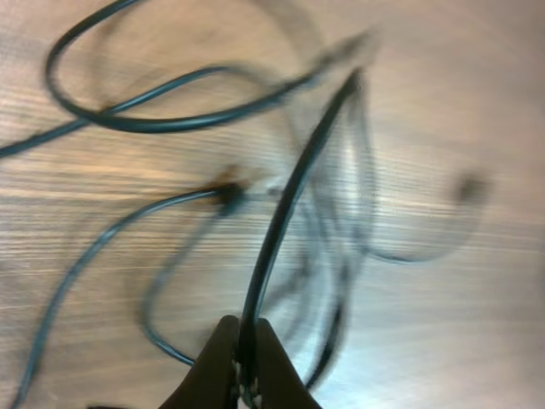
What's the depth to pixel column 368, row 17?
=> 8.7 in
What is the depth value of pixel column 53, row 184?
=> 5.7 in
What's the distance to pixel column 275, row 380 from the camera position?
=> 2.4 in
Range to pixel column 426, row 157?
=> 10.5 in
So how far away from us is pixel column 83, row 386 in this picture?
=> 6.4 in
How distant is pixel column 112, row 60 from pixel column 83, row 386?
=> 5.8 in
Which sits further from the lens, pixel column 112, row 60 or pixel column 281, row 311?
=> pixel column 281, row 311
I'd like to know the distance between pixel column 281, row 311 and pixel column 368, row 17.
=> 7.1 in
